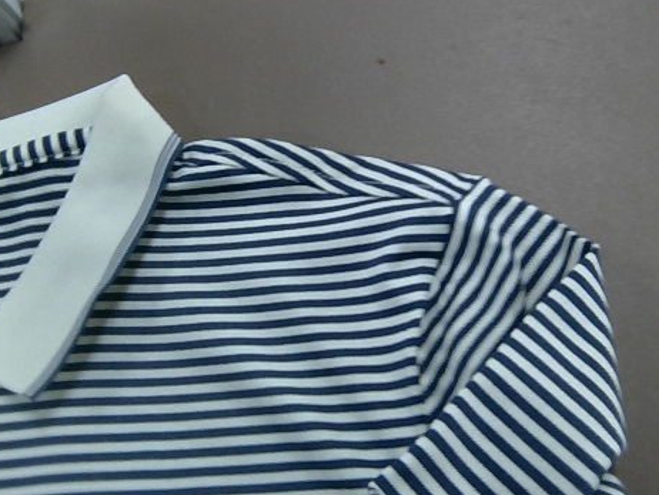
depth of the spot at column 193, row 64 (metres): 0.287
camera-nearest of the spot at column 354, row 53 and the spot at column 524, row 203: spot at column 524, row 203
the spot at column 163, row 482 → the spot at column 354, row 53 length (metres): 0.180
